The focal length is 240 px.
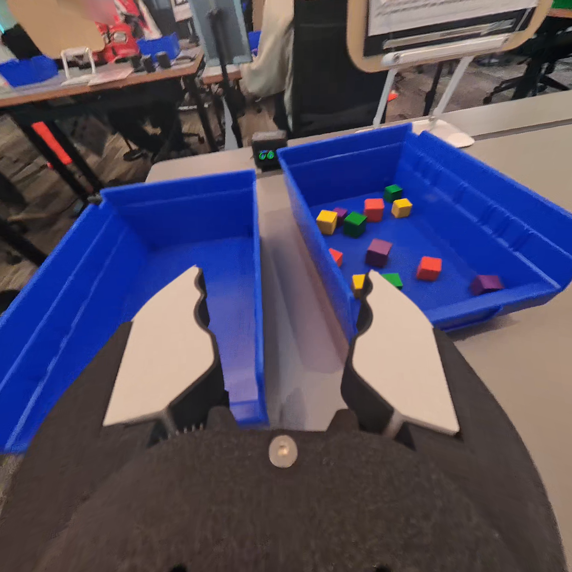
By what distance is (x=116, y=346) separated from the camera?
0.08 m

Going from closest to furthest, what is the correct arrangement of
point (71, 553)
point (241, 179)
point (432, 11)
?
point (71, 553) → point (241, 179) → point (432, 11)

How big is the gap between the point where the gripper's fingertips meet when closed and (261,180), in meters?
0.42

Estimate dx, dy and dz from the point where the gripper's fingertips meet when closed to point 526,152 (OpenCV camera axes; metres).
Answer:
(0.471, -0.251, 0.325)

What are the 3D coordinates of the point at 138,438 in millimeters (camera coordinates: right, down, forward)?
(-33, 34, 54)

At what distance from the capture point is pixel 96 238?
0.30m

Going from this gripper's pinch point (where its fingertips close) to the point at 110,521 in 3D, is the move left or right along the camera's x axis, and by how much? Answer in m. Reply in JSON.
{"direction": "left", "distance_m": 0.028}

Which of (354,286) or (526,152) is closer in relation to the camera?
(354,286)

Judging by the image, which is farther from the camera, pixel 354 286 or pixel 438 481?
pixel 354 286

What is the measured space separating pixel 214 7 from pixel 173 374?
1.40 m

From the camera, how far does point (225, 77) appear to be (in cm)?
105.9

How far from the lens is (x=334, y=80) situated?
1048mm

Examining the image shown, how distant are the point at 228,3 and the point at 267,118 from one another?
2.25 m

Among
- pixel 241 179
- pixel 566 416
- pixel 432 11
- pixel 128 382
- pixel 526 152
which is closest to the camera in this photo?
pixel 128 382

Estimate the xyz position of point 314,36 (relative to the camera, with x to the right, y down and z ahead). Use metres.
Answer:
(0.105, -0.927, 0.893)

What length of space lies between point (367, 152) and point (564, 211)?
0.815 ft

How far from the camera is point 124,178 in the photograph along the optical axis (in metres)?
2.31

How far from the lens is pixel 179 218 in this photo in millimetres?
360

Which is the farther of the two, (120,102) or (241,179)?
(120,102)

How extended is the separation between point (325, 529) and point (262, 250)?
0.35 m

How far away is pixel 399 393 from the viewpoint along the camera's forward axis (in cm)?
6.5

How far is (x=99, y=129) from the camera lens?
2147 mm

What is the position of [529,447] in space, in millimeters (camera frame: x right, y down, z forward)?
(195, 129, 192)

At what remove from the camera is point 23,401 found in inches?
7.75

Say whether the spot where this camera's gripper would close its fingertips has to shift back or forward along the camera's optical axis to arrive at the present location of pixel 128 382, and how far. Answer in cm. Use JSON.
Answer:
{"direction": "back", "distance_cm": 7.8}

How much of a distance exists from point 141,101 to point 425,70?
4112mm

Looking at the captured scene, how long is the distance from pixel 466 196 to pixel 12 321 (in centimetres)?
48.1
